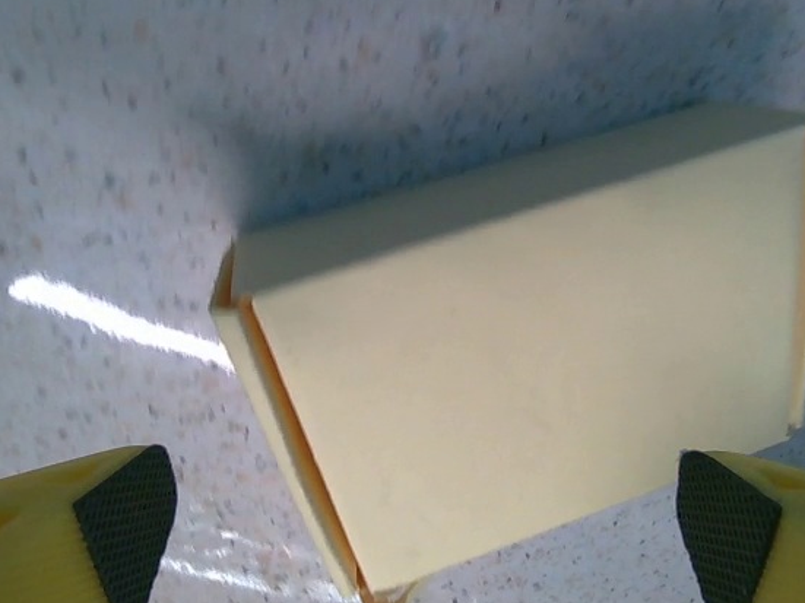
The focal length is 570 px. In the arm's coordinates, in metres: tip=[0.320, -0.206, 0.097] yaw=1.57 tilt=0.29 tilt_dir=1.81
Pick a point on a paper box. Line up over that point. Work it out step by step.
Paper box: at (484, 356)
Spot straight below the gripper: (374, 346)
Error right in the image ~ 0.027 m
Error up in the image ~ -0.007 m
Image right, in the arm's axes = (cos(yaw), sin(yaw)) = (cos(1.57), sin(1.57)) = (0.001, 1.000)
Image up, in the arm's axes = (-sin(yaw), cos(yaw)) = (-1.000, 0.001)
Move = error right * image right + error up * image up = 0.027 * (0.001, 1.000) + (-0.007) * (-1.000, 0.001) = (0.007, 0.027) m
Goal = tip + move = (0.320, -0.206) + (0.007, 0.027) = (0.327, -0.179) m
Length of the move = sqrt(0.007**2 + 0.027**2) = 0.028 m
Lined up before moving (within 0.02 m)? 0.028 >= 0.02, so no
